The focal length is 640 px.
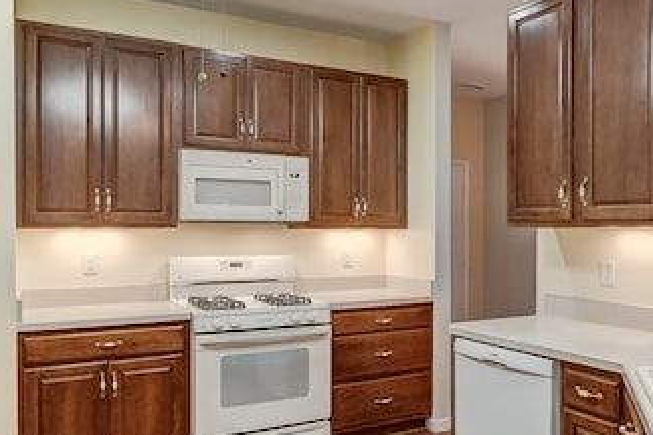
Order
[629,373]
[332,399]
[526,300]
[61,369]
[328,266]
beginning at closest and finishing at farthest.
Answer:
1. [629,373]
2. [61,369]
3. [332,399]
4. [328,266]
5. [526,300]

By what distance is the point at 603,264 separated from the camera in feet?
9.35

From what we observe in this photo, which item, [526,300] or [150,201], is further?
[526,300]

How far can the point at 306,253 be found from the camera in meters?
4.51

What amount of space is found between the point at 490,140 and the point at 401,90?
2574 millimetres

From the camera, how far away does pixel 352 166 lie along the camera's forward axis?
14.2 ft

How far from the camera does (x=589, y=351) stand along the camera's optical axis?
2.15 metres

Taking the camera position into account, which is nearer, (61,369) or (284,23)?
(61,369)

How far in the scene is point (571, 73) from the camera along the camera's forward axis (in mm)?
2605

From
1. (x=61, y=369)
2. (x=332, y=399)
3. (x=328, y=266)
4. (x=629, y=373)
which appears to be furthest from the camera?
(x=328, y=266)

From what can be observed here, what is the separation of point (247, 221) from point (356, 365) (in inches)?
44.0

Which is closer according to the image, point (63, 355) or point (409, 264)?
point (63, 355)

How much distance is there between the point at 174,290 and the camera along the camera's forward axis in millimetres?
4011

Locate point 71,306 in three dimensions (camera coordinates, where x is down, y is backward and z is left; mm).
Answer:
(505, -3758, 1394)

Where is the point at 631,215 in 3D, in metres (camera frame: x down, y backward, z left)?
(-0.01, -2.30, -1.16)

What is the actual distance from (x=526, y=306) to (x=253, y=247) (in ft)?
11.0

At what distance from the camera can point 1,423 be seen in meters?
3.13

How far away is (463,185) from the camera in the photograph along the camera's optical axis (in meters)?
6.61

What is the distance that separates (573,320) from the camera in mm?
2908

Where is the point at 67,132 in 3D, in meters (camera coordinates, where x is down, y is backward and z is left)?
(-0.43, -3.54, 1.31)

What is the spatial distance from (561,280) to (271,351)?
1.64 m

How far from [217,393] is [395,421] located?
126cm

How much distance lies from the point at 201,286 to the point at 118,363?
0.82 metres
